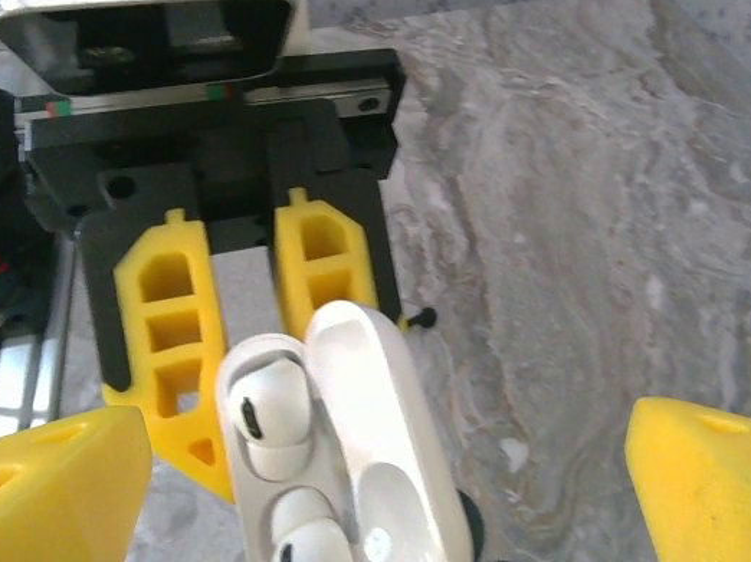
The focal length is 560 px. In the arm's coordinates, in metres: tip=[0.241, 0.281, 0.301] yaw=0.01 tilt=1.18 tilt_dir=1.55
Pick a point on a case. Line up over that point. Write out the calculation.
Case: at (373, 418)
Going straight down, the gripper lands at: (389, 432)
Gap right in the picture: about -0.003 m
Gap up in the picture: about 0.004 m
Picture right, in the arm's axes = (cos(yaw), sin(yaw)) = (cos(0.01), sin(0.01)) = (1.000, 0.010)
Picture up, in the arm's axes = (-sin(yaw), cos(yaw)) = (-0.010, 1.000)
Move = gap right * picture right + gap up * picture up = -0.003 * (1.000, 0.010) + 0.004 * (-0.010, 1.000) = (-0.003, 0.004) m
Target = tip + move = (0.241, 0.281) + (-0.003, 0.004) = (0.238, 0.285) m
Distance to move = sqrt((-0.003)^2 + 0.004^2) = 0.005 m
Already lined up (within 0.02 m)? 0.005 < 0.02, so yes
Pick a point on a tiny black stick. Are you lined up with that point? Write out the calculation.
Tiny black stick: at (420, 319)
Going straight down, the gripper lands at: (389, 432)
Gap right in the picture: about 0.039 m
Gap up in the picture: about 0.184 m
Picture right, in the arm's axes = (cos(yaw), sin(yaw)) = (cos(0.01), sin(0.01)) = (1.000, 0.010)
Picture up, in the arm's axes = (-sin(yaw), cos(yaw)) = (-0.010, 1.000)
Move = gap right * picture right + gap up * picture up = 0.039 * (1.000, 0.010) + 0.184 * (-0.010, 1.000) = (0.037, 0.184) m
Target = tip + move = (0.241, 0.281) + (0.037, 0.184) = (0.278, 0.465) m
Distance to move = sqrt(0.037^2 + 0.184^2) = 0.188 m
Lined up (within 0.02 m)? 0.188 >= 0.02, so no
